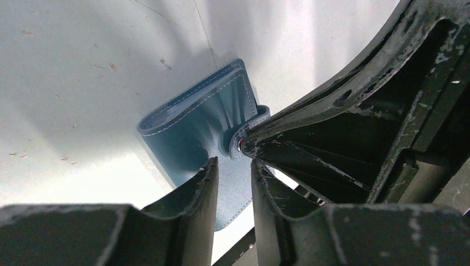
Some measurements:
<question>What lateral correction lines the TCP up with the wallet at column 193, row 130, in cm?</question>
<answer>2.3 cm to the left</answer>
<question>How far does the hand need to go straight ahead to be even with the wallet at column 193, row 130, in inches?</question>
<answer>roughly 0.3 in</answer>
